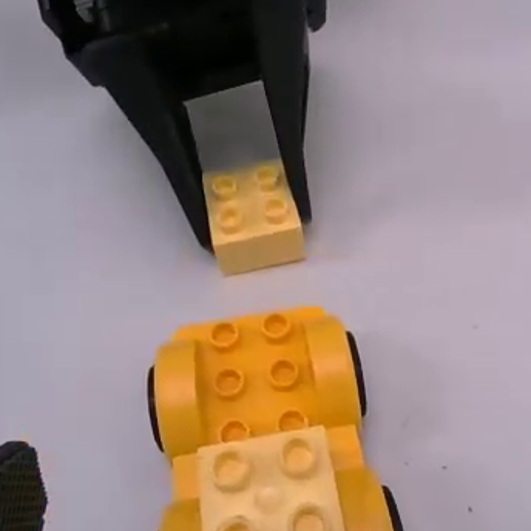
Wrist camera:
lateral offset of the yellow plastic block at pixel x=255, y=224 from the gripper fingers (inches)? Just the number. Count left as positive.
1.1
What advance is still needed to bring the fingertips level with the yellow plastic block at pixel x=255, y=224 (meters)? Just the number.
0.129
